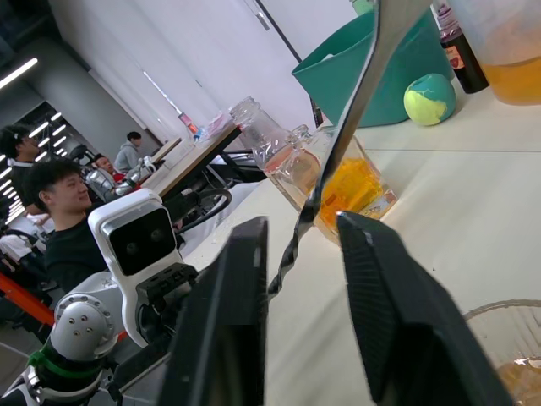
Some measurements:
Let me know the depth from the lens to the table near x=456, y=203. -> Estimated at 324 millimetres.
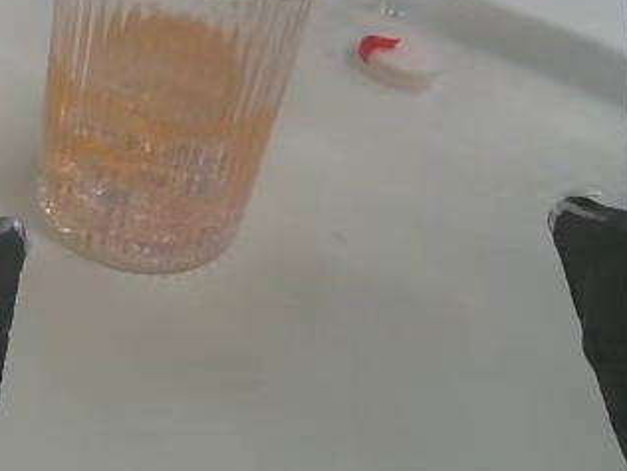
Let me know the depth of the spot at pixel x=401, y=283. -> Estimated at 257 millimetres.
